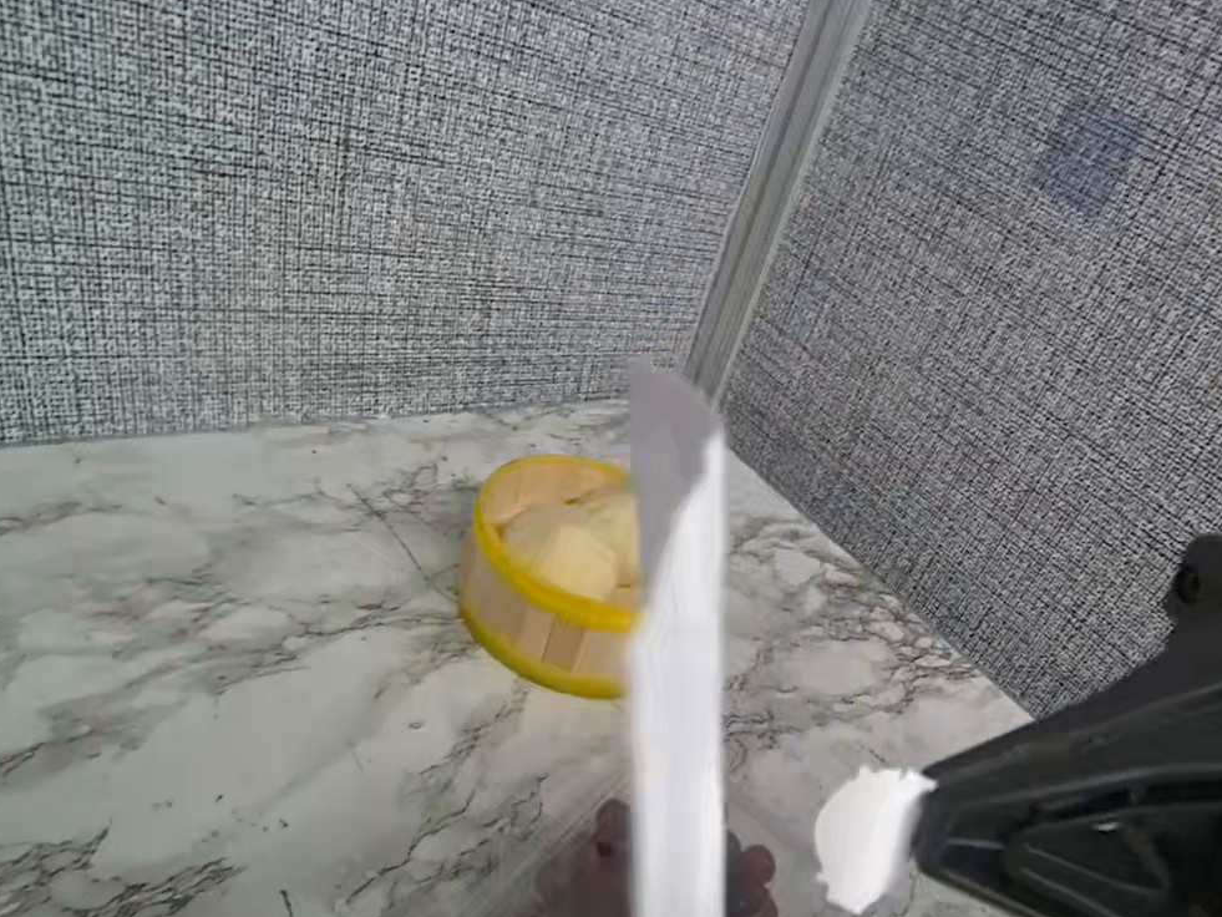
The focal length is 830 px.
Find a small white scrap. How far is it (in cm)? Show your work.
Location: (860, 839)
Edges: (817, 818), (909, 851)
Apparent size = √((909 − 817)² + (851 − 818)²) = 98 px
True size ≈ 1.4 cm
Depth = focal length × true size / apparent size = 830 × 1.4 / 98 = 11.9 cm
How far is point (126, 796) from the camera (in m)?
0.361
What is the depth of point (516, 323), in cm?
71.5
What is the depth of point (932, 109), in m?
0.707
